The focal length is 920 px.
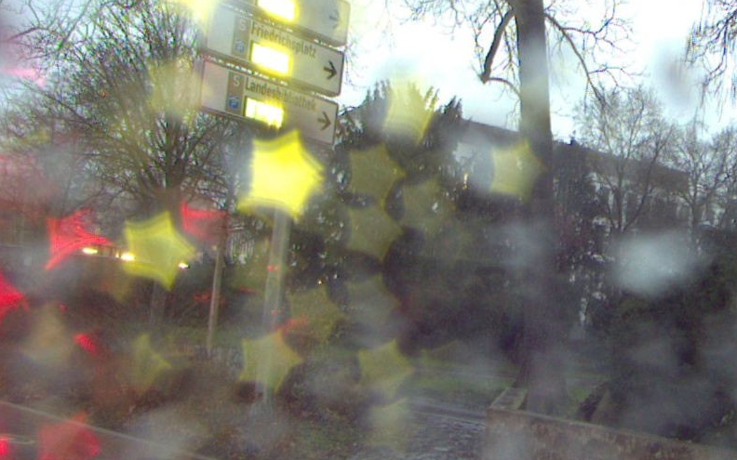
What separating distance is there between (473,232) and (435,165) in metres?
3.18

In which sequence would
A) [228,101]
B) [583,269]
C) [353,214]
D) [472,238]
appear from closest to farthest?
[228,101], [353,214], [472,238], [583,269]

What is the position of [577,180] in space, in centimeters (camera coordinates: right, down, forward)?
(975, -224, 4221)

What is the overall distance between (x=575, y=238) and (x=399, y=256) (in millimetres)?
12975

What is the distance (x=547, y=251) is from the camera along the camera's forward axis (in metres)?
18.1

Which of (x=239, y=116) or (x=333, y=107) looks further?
(x=333, y=107)

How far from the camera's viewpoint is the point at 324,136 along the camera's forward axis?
35.7 ft

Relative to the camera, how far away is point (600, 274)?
3841cm

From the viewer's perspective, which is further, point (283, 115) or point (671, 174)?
point (671, 174)

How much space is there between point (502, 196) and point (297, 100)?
32199mm

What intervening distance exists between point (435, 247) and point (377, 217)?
2350 millimetres

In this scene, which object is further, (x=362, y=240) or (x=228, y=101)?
(x=362, y=240)

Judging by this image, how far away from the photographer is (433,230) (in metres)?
35.3

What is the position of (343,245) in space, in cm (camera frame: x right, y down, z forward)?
(-75, 58, 3293)

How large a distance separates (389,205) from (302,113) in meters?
22.1

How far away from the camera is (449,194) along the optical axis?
34.4 meters

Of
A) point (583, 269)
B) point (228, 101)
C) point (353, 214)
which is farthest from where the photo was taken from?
point (583, 269)

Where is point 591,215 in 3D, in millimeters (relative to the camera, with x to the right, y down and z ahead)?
(10138, -719, 41009)

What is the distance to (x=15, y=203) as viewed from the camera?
1595 centimetres

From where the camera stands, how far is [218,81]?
996cm

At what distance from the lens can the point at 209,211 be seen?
39.6 metres

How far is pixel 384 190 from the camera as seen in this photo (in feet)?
102

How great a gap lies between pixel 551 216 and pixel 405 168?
42.8ft
